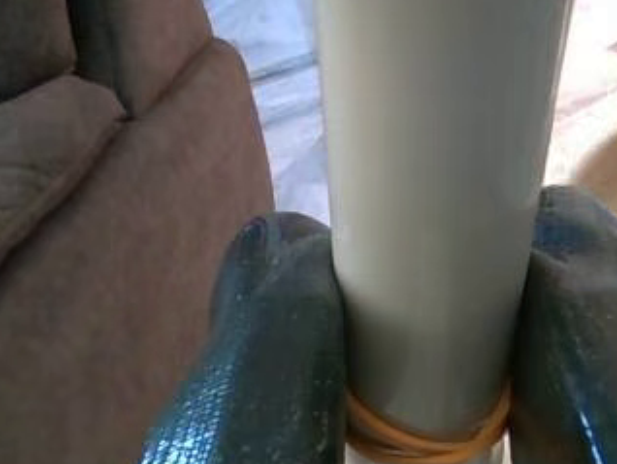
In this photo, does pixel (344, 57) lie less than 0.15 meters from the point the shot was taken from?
Yes
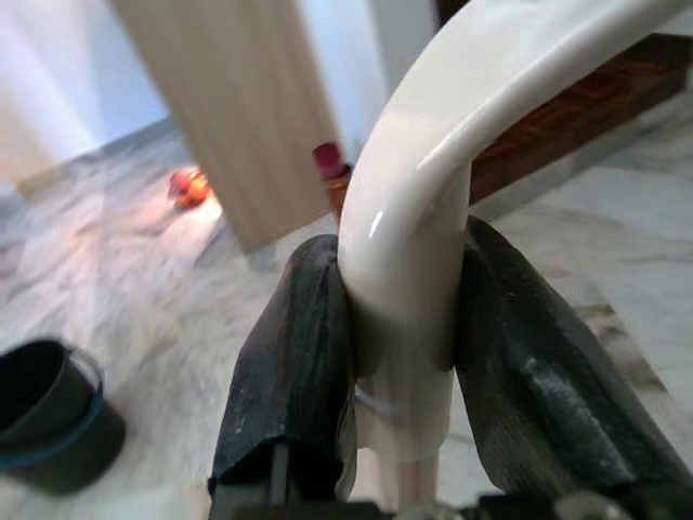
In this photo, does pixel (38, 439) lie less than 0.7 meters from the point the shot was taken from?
No
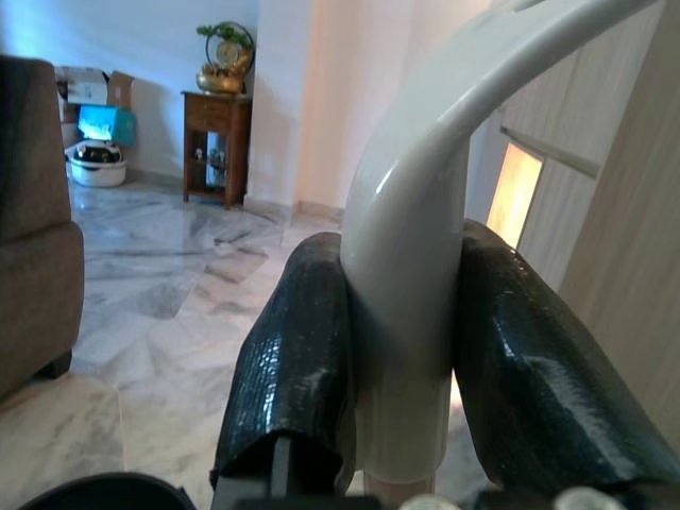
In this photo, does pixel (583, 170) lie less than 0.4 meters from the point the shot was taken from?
No
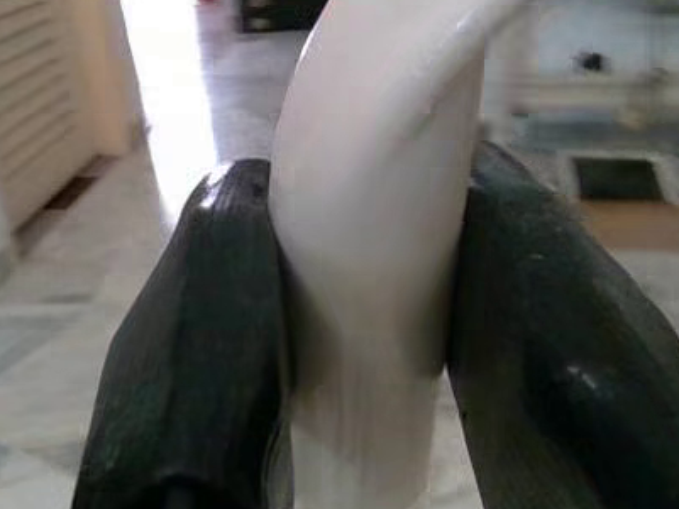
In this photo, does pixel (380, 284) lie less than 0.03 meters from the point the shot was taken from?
No
